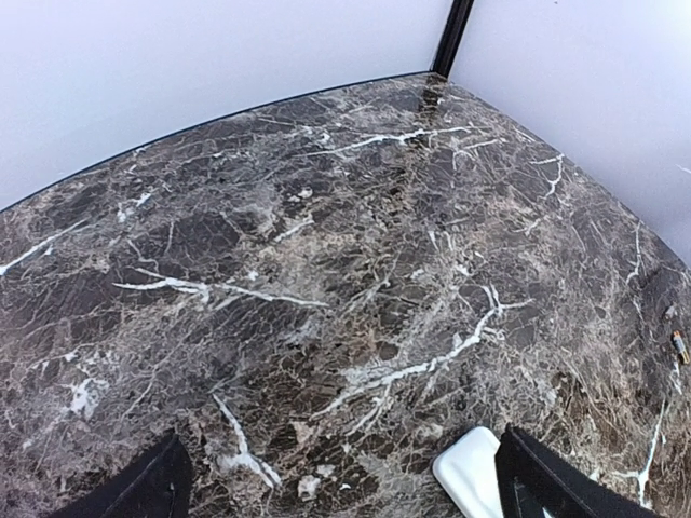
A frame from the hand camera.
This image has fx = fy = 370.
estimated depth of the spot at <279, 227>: 32 cm
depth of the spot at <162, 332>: 24 cm
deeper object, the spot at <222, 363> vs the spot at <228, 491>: The spot at <222, 363>
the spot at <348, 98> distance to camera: 50 cm
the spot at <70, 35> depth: 25 cm
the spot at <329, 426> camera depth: 22 cm
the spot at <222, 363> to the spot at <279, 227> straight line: 13 cm
